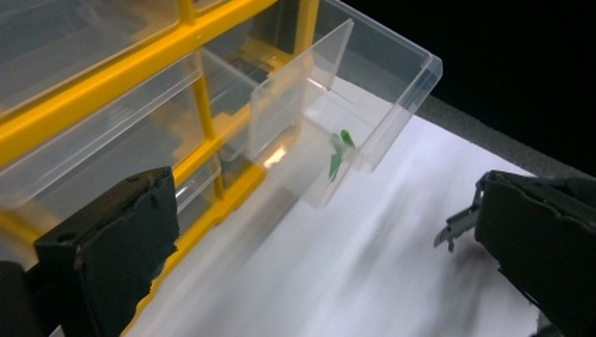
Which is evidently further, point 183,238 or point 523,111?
point 523,111

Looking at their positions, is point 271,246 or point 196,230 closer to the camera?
point 196,230

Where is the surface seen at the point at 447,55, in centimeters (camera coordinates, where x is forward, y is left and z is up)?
(112.5, -55.5, 42.2)

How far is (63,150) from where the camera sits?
132mm

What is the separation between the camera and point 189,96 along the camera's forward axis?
0.646 ft

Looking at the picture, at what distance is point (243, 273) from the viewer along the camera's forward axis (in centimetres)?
30.2

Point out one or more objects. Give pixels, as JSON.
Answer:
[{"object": "drawer", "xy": [338, 114]}]

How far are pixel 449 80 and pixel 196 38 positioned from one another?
1238 mm

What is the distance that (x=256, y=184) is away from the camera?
35.2 centimetres

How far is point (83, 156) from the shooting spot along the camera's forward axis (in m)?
0.137

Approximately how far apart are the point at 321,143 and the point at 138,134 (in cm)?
10.6

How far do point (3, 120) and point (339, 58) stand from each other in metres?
0.220

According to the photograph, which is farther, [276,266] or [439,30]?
[439,30]

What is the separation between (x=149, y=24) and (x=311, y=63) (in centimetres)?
11.3

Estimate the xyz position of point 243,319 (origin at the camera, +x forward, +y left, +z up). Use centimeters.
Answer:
(27.9, 5.0, -13.8)

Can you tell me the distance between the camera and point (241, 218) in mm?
335

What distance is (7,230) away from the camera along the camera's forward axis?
0.137 metres

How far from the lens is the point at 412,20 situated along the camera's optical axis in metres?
1.109
